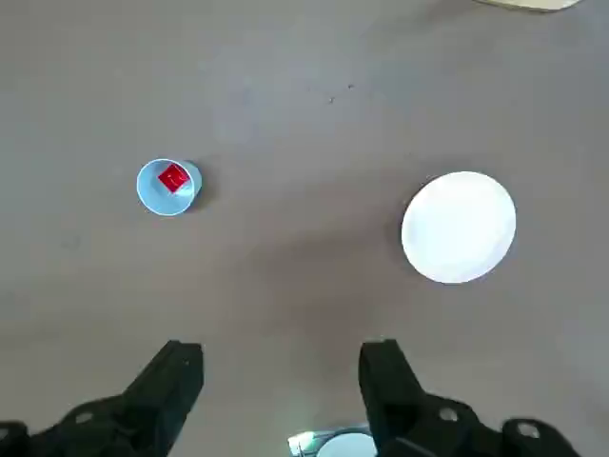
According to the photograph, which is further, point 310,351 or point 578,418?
point 578,418

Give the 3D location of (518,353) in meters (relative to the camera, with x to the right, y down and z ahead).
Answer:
(0.385, 0.222, 0.667)

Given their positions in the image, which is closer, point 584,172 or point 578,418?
point 584,172

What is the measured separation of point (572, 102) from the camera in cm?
54.9

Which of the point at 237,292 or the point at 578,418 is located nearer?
the point at 237,292

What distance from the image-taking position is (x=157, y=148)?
1.817ft

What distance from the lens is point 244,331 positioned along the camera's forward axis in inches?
25.24

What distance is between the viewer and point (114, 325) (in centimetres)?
63.3

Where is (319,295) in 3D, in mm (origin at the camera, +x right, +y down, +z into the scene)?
(20, 107, 626)

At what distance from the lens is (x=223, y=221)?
587 mm

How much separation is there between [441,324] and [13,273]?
28.67 inches

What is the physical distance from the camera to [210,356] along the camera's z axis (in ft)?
2.14

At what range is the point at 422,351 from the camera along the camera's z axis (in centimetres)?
66.1

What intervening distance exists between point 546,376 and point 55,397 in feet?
2.99

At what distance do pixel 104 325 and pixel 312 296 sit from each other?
14.34 inches

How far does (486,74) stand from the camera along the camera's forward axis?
21.08 inches

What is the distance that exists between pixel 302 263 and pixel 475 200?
11.55 inches

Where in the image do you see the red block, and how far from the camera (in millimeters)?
[172, 179], 516 millimeters
